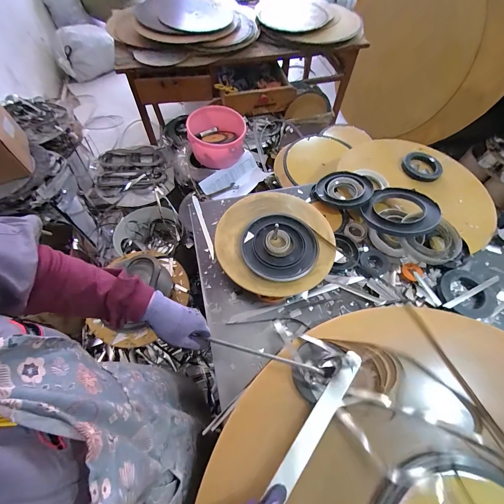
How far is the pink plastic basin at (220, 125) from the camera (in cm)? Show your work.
Endpoints: (215, 105), (215, 170)
True size ≈ 24.7 cm
Size in the image = 170 − 105 = 65 px
Focal length ≈ 260 px
Distance = focal length × true size ÷ size in the image = 260 × 24.7 ÷ 65 = 98.8 cm
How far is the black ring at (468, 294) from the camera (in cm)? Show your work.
Endpoints: (439, 294), (495, 294)
True size ≈ 13.3 cm
Size in the image = 495 − 439 = 56 px
Distance = focal length × true size ÷ size in the image = 260 × 13.3 ÷ 56 = 61.8 cm
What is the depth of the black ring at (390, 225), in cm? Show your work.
Endpoints: (361, 207), (440, 220)
True size ≈ 21.0 cm
Size in the image = √((440 − 361)² + (220 − 207)²) = 80 px
Distance = focal length × true size ÷ size in the image = 260 × 21.0 ÷ 80 = 68.2 cm
